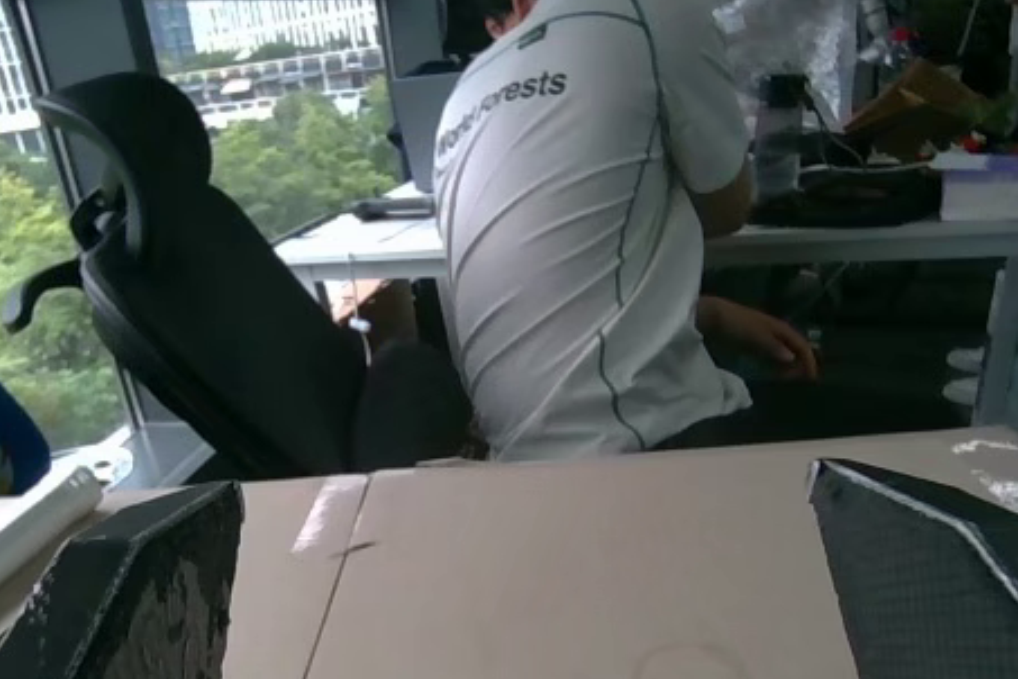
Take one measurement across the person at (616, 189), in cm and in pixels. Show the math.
Real span ~ 35.2 cm
Endpoints: (434, 189), (749, 189)
Span in the image = 749 - 434 = 315 px
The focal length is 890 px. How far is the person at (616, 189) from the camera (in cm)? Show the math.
Distance from the camera = focal length * real span / span in the image = 890 * 35.2 / 315 = 99.5 cm
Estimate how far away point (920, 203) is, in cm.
107.7
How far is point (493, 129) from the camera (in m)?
0.939
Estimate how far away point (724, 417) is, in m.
0.984
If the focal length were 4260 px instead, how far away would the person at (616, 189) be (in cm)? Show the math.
Distance from the camera = focal length * real span / span in the image = 4260 * 35.2 / 315 = 476.0 cm
